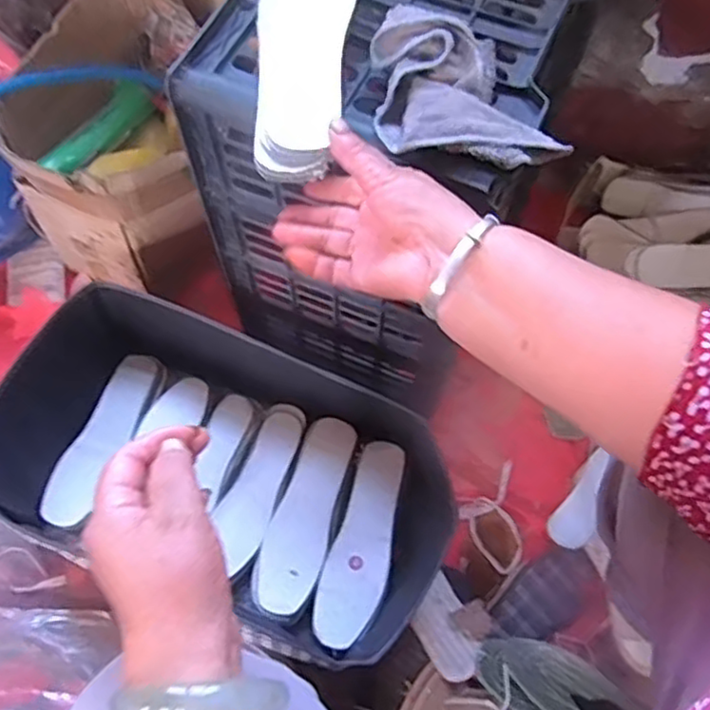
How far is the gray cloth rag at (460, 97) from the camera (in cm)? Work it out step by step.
Opposite edges: (385, 147), (572, 147)
True size ~ 13.2 cm
Size in the image = 572 - 385 = 187 px
Focal length ~ 680 px
Distance = focal length * true size / size in the image = 680 * 13.2 / 187 = 48.0 cm
